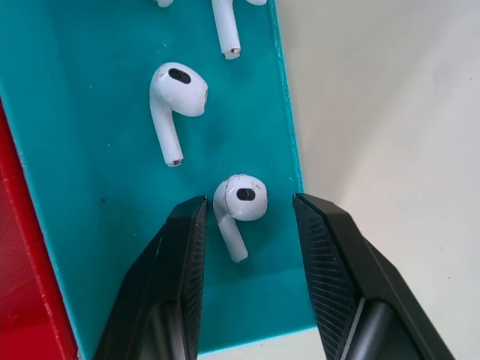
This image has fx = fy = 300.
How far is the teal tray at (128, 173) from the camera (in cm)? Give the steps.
Actual size ≈ 8.4 cm
Endpoints: (27, 182), (298, 159)
Size in pixels = √((298 − 27)² + (182 − 159)²) = 272 px
Distance = focal length × actual size / size in pixels = 300 × 8.4 / 272 = 9.3 cm
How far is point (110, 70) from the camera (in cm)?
9.7
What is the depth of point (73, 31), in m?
0.094
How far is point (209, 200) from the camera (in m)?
0.109
